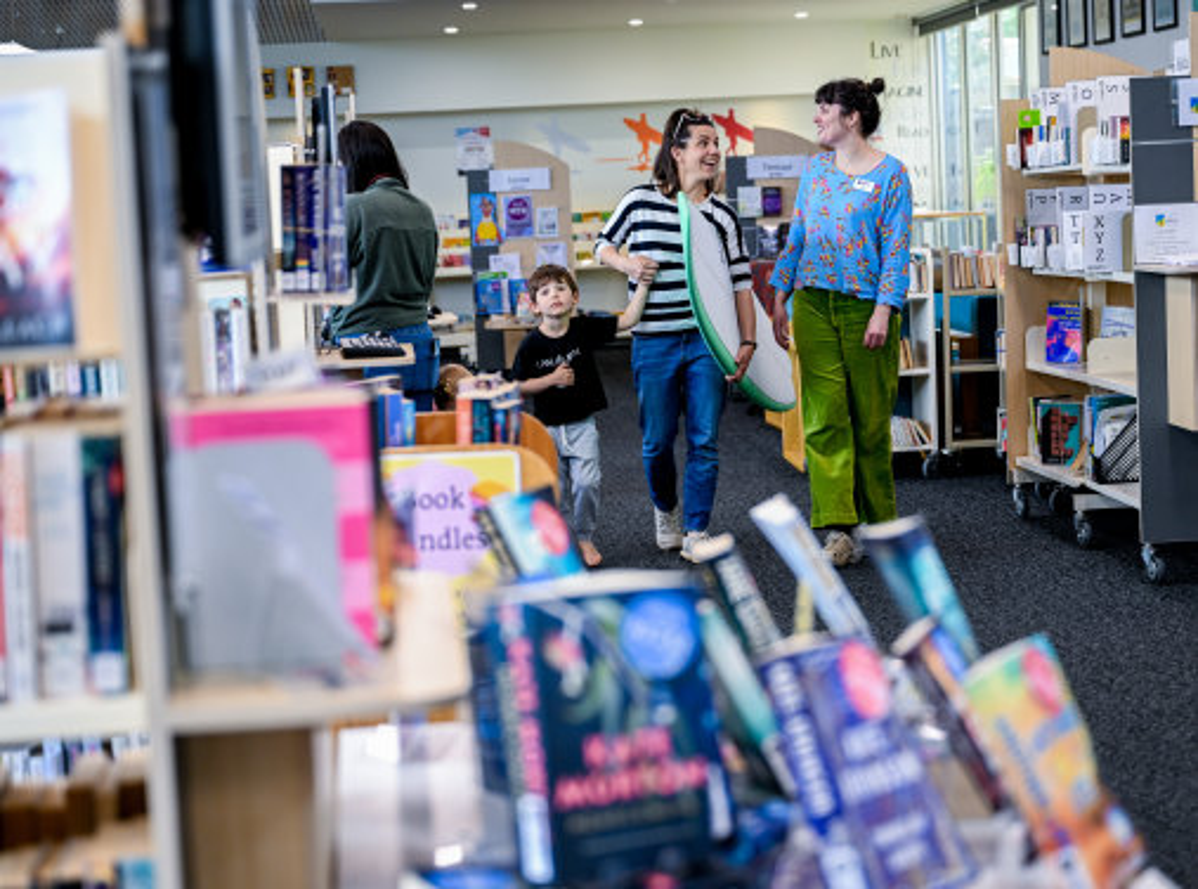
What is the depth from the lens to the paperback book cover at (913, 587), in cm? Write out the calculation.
Opposite edges: (899, 518), (970, 661)
Real size across the line of sight ≈ 17.7 cm
Size in the image = √((970 - 899)² + (661 - 518)²) = 160 px
Focal length ≈ 1660 px
Distance = focal length × real size / size in the image = 1660 × 17.7 / 160 = 183.6 cm
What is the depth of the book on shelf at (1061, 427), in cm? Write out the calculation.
Opposite edges: (1057, 398), (1057, 464)
Real size across the line of sight ≈ 26.2 cm
Size in the image = 464 - 398 = 66 px
Distance = focal length × real size / size in the image = 1660 × 26.2 / 66 = 659.0 cm
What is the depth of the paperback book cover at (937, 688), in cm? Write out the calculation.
Opposite edges: (906, 626), (1007, 801)
Real size across the line of sight ≈ 21.1 cm
Size in the image = √((1007 - 906)² + (801 - 626)²) = 202 px
Distance = focal length × real size / size in the image = 1660 × 21.1 / 202 = 173.4 cm
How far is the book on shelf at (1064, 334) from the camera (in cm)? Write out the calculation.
Opposite edges: (1065, 302), (1064, 365)
Real size across the line of sight ≈ 25.1 cm
Size in the image = √((1065 - 1064)² + (365 - 302)²) = 63 px
Distance = focal length × real size / size in the image = 1660 × 25.1 / 63 = 661.4 cm
